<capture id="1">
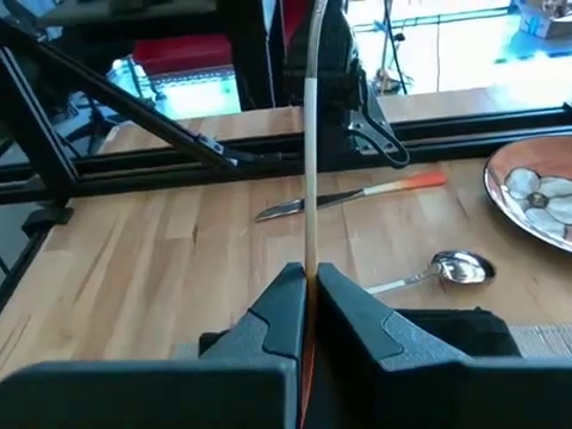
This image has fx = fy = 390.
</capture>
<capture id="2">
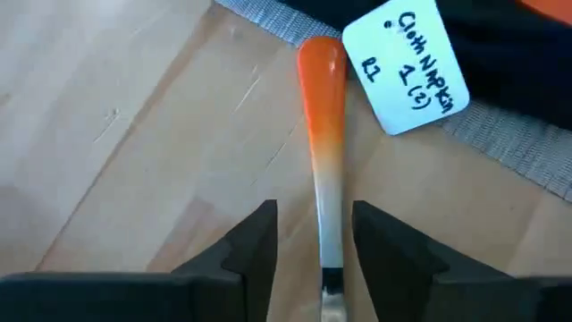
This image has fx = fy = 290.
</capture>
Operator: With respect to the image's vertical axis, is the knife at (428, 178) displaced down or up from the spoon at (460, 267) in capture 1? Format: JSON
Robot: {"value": "up"}
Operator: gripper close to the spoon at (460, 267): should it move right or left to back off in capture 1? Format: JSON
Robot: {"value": "left"}
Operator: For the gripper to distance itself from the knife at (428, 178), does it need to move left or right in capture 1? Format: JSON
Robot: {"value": "left"}
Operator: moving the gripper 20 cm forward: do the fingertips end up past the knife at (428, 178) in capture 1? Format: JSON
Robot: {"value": false}
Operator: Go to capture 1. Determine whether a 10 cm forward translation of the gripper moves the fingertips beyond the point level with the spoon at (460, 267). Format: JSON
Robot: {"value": false}
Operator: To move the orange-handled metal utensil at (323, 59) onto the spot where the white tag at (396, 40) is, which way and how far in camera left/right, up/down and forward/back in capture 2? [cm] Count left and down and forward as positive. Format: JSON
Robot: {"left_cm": -2.7, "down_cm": -0.3, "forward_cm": -1.3}
